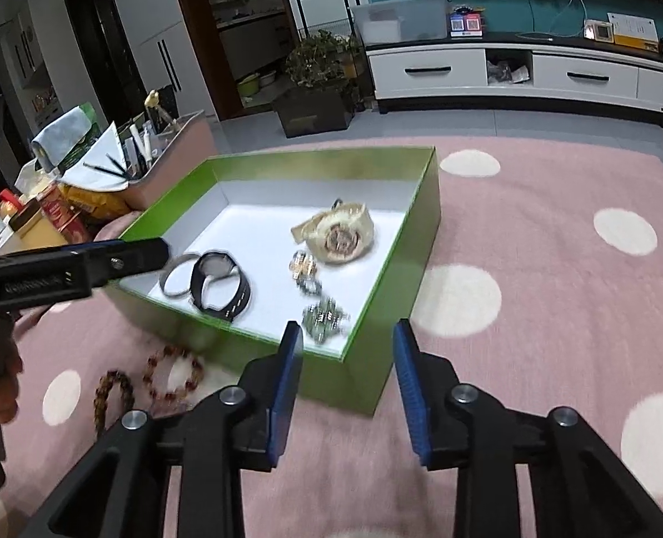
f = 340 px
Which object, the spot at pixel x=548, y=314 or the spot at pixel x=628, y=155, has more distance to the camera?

the spot at pixel x=628, y=155

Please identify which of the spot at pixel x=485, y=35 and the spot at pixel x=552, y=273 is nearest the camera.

the spot at pixel x=552, y=273

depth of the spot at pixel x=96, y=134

58.4 cm

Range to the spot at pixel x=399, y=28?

136.4 cm

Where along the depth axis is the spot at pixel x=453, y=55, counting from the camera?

133.9 cm

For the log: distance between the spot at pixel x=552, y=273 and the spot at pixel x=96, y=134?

83.7 cm

